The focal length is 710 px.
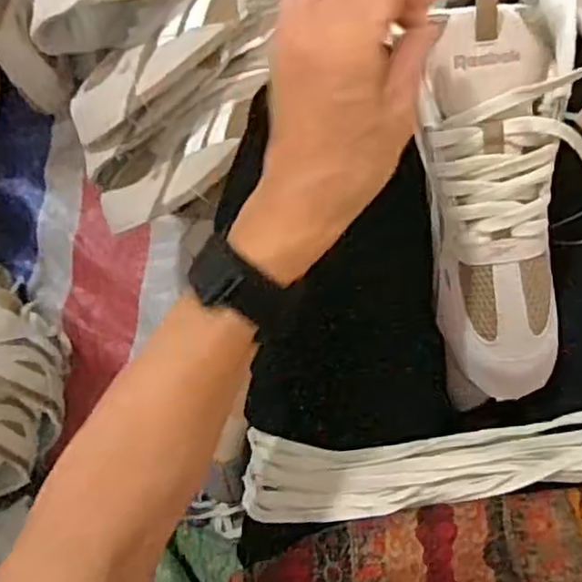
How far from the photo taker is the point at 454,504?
1.287ft

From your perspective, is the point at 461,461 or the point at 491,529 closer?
the point at 491,529

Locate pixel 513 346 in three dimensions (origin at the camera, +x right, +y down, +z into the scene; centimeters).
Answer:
(12.6, 3.1, 38.9)

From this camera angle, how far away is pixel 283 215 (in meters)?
0.316

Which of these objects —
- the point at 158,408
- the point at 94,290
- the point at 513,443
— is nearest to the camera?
the point at 158,408

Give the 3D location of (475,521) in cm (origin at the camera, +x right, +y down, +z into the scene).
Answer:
(10.5, 13.1, 38.2)

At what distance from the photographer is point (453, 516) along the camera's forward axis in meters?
0.386

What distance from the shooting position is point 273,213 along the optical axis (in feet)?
1.043

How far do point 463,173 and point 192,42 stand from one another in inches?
10.49

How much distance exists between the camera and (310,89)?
1.009 ft

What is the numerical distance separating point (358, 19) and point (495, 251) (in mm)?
145

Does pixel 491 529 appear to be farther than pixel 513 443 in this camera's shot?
No

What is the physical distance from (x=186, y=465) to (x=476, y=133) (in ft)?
0.730

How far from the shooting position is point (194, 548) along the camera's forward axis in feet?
2.453

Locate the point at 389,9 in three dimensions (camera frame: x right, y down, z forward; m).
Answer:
(0.042, -0.117, 0.308)

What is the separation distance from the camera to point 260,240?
32.0 cm

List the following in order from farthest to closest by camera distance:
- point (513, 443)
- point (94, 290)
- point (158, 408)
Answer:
point (94, 290) → point (513, 443) → point (158, 408)

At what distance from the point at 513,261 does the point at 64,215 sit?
0.536m

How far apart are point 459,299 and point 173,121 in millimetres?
293

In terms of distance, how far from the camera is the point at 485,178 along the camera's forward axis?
1.228ft

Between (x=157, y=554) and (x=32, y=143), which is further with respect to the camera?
(x=32, y=143)

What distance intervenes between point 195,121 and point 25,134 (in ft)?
0.899

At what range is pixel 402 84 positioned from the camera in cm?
31.9
